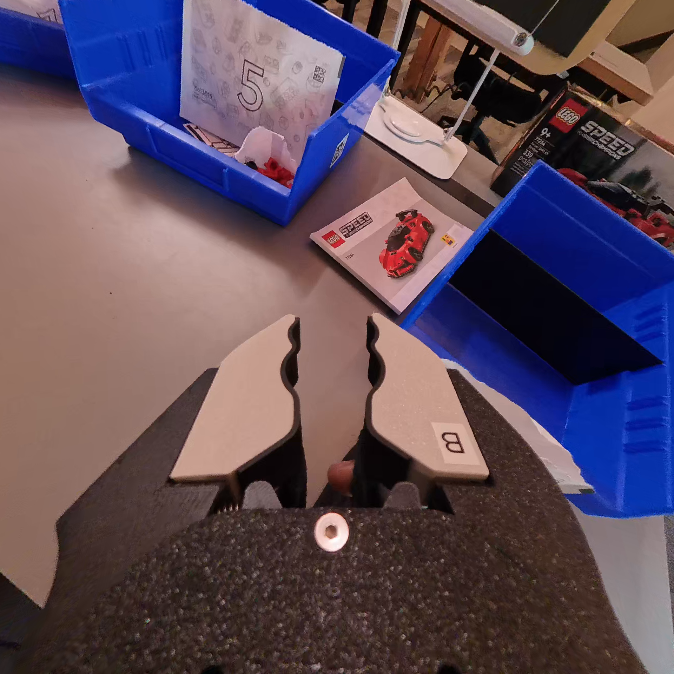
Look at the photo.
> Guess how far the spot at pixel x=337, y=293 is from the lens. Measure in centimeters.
roughly 28.6 centimeters
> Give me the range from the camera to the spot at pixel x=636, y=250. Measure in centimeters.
roughly 32.2 centimeters
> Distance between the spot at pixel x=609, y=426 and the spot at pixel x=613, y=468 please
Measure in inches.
roughly 1.7 inches
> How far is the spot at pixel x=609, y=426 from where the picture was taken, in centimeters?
roughly 24.9 centimeters
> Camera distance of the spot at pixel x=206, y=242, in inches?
roughly 10.6 inches
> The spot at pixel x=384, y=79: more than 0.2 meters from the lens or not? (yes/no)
yes
